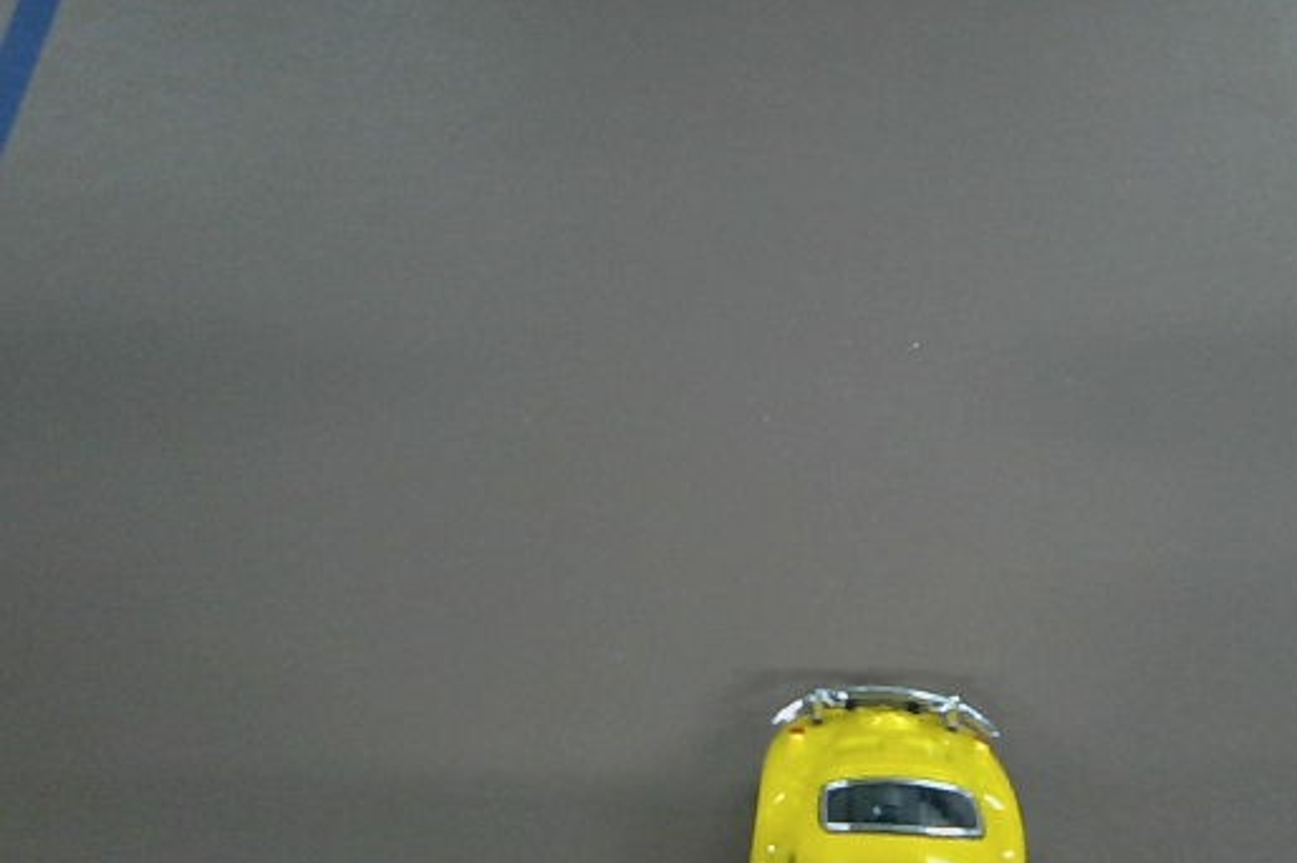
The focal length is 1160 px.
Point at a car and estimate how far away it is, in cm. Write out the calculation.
Location: (889, 836)
Endpoints: (753, 846), (1023, 846)
Size in the image = 1023 - 753 = 270 px
Real size ≈ 4.5 cm
Distance = focal length * real size / size in the image = 1160 * 4.5 / 270 = 19.3 cm
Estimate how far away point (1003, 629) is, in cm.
23.5
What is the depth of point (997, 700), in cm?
22.9
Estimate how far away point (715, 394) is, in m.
0.26
